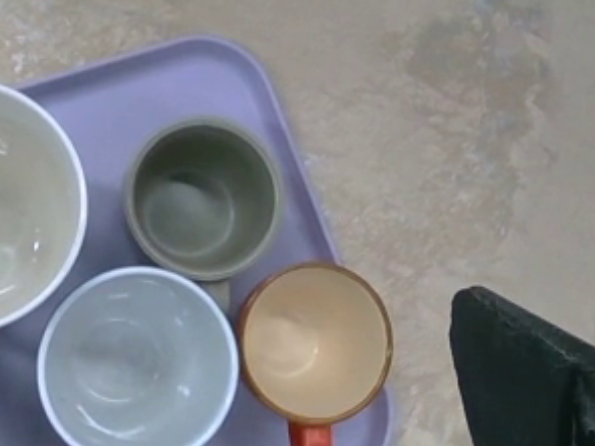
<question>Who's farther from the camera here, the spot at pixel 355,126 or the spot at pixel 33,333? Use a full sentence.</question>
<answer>Between the spot at pixel 355,126 and the spot at pixel 33,333, the one lying at greater depth is the spot at pixel 355,126.</answer>
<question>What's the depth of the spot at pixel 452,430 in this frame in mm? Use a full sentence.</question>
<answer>Looking through the camera, the spot at pixel 452,430 is about 395mm away.</answer>
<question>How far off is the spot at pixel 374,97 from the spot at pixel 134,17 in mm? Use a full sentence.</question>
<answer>The distance separating the spot at pixel 134,17 and the spot at pixel 374,97 is roughly 127mm.</answer>
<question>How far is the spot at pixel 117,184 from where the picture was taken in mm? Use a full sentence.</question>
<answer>The estimated depth of the spot at pixel 117,184 from the camera is 361mm.</answer>
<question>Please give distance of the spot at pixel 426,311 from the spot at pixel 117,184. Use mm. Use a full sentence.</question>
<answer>The estimated distance from the spot at pixel 117,184 to the spot at pixel 426,311 is 164mm.</answer>
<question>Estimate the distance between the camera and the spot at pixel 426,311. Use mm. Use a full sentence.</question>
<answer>In camera coordinates, the spot at pixel 426,311 has a depth of 401mm.</answer>
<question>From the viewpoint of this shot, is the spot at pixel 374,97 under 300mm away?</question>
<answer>no</answer>
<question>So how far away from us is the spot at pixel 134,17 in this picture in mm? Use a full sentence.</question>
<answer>The range from the camera to the spot at pixel 134,17 is 379mm.</answer>
